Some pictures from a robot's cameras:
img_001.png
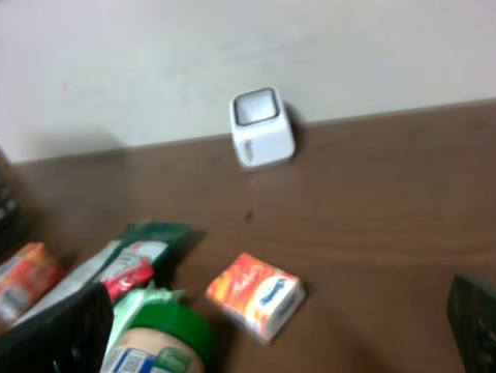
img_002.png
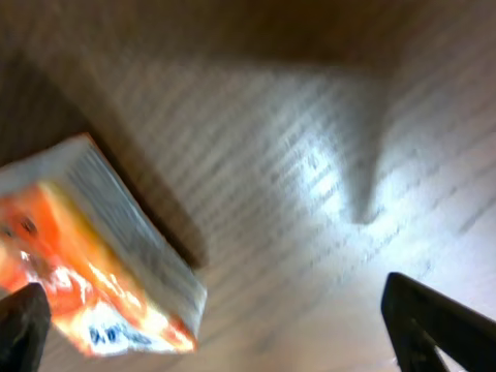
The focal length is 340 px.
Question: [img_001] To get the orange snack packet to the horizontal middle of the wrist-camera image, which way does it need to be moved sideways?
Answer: Right

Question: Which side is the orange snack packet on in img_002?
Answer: Left

